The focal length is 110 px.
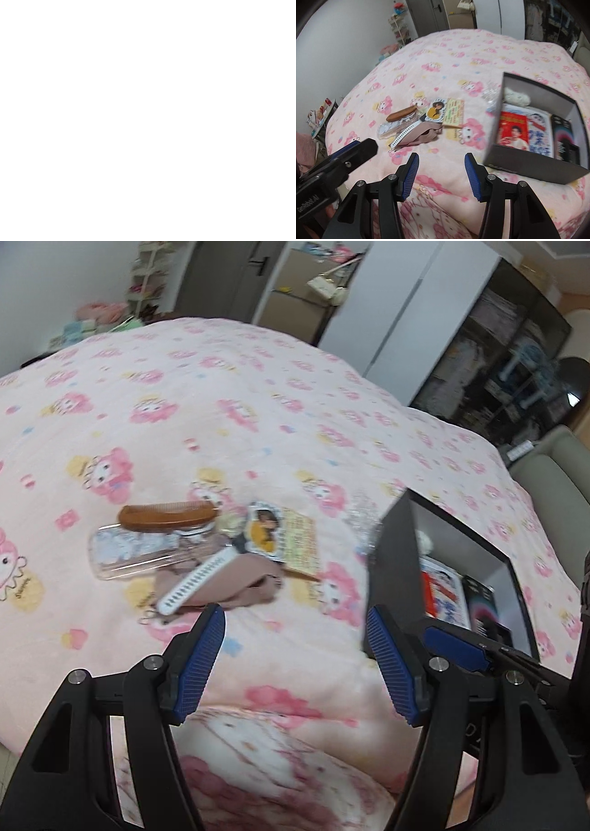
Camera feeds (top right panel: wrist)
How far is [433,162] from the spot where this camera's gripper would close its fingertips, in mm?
128

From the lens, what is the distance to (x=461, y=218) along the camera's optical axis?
0.552ft

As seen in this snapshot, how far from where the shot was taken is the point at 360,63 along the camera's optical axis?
1.36 meters

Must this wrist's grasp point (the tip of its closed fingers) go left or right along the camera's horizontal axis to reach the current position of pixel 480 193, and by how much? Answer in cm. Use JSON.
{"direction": "right", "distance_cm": 2.5}

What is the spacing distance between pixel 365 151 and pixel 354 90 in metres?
0.79

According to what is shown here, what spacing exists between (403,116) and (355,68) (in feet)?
6.30

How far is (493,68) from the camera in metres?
0.42

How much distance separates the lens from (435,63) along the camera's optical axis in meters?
0.48

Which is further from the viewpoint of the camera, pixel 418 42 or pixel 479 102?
pixel 418 42

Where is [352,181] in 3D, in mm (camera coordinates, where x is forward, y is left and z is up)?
(239, 278, -173)

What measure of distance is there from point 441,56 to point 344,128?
0.61 meters

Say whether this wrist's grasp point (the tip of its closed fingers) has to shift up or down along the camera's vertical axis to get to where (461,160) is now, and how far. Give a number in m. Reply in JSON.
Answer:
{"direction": "down", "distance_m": 0.043}

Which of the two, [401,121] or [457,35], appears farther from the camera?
[457,35]

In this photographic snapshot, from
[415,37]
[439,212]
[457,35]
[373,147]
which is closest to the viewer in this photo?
[373,147]

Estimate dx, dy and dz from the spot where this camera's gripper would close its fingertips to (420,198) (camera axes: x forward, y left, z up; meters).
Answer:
(0.054, 0.041, -0.102)

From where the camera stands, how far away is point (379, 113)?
38.6 centimetres

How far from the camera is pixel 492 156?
18.9cm

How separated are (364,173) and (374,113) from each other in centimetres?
23.8

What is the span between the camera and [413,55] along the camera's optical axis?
0.62m

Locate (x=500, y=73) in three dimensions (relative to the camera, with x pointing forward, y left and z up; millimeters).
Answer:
(397, -248, 222)

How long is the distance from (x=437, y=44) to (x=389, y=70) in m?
0.38

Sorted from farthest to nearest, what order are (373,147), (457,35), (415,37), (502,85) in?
(415,37) → (457,35) → (502,85) → (373,147)

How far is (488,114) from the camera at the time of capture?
30.8cm

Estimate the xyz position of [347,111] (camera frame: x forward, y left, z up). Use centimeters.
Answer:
(44.3, 50.0, 7.9)

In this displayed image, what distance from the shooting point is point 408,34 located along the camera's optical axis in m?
1.76

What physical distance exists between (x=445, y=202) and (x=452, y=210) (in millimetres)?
22
